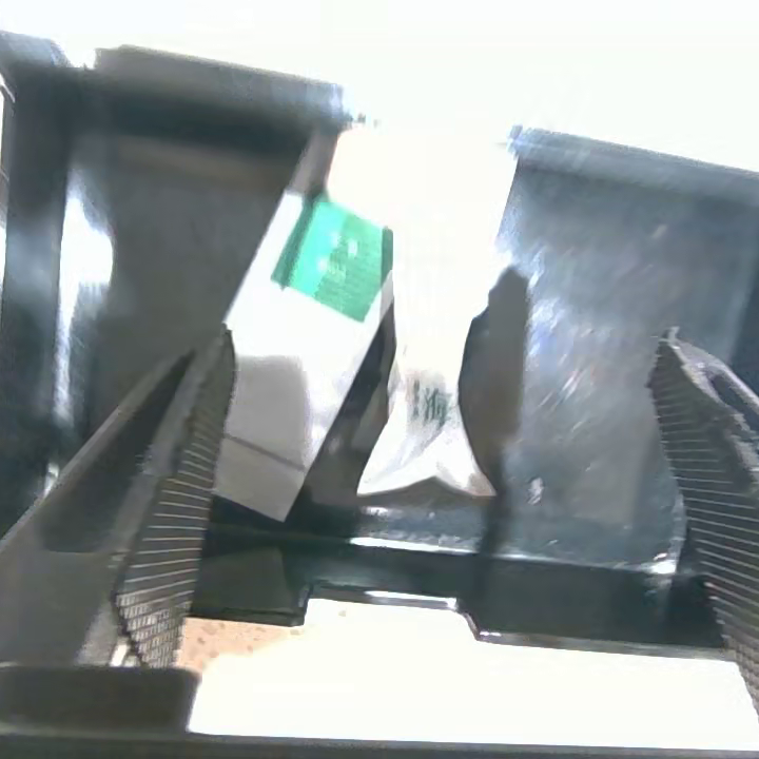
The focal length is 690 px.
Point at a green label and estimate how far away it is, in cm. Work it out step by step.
Location: (333, 265)
Edge pixels: (291, 235), (383, 281)
Size in the image = sqrt((383 - 291)^2 + (281 - 235)^2) = 103 px
Real size: about 3.0 cm
Depth = focal length * real size / size in the image = 690 * 3.0 / 103 = 20.1 cm
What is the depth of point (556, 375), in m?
0.213
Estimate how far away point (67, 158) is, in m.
0.192
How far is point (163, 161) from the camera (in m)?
0.195
